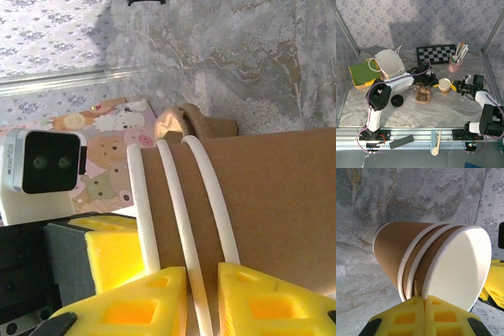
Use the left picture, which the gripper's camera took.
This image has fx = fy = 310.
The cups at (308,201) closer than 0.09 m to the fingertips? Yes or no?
Yes
